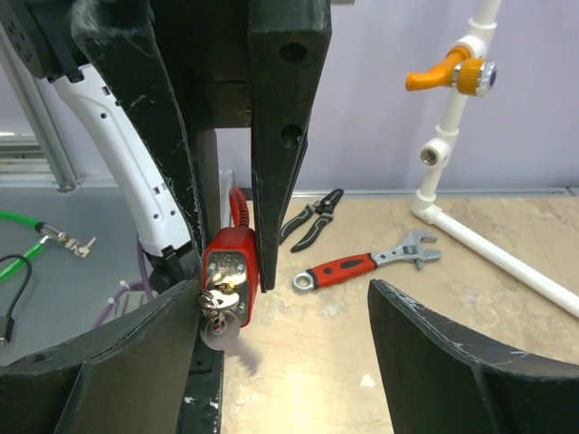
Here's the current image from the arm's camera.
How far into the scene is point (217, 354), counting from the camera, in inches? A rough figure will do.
20

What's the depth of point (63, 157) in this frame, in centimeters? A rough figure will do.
68

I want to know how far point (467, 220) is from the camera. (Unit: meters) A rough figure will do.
0.70

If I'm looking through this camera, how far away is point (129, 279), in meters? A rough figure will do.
0.57

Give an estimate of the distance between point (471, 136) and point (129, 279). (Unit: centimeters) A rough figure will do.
64

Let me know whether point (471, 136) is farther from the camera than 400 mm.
yes

